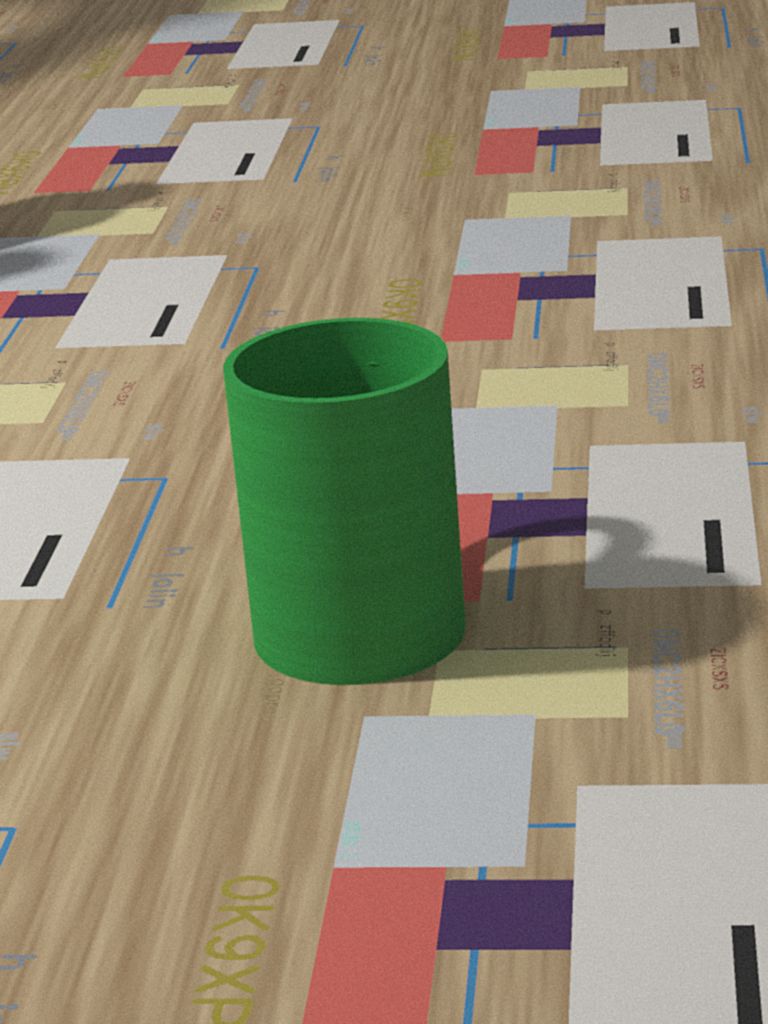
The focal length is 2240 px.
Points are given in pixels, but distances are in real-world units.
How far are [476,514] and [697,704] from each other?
0.479 feet

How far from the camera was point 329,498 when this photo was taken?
0.638 metres

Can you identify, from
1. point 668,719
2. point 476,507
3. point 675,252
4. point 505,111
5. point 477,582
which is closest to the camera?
point 668,719

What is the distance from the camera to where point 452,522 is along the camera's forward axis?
665 millimetres

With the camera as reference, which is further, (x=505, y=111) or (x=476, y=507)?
(x=505, y=111)

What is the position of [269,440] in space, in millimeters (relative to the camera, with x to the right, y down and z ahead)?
(-33, -20, 637)

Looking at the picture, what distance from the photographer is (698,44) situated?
1307 mm

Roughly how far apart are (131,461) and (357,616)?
0.196m

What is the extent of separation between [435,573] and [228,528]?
12.7cm

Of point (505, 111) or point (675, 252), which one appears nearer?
point (675, 252)

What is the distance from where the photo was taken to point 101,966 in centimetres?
54.9

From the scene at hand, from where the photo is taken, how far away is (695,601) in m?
0.696

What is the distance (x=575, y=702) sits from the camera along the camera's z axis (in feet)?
2.120

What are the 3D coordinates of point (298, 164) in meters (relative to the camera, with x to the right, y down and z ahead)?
(-0.044, -0.178, 1.149)

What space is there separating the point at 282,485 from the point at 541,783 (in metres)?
0.113

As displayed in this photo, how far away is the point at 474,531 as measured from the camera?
2.464 ft

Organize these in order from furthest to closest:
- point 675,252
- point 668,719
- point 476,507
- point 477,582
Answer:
1. point 675,252
2. point 476,507
3. point 477,582
4. point 668,719

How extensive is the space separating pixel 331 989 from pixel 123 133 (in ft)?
2.535

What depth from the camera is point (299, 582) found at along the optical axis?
0.653 meters

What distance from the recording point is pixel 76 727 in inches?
25.75

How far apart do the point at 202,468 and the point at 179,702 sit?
16.8cm

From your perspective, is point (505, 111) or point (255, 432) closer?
point (255, 432)

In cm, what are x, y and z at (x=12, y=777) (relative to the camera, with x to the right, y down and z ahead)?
(-10.5, 7.5, 63.2)
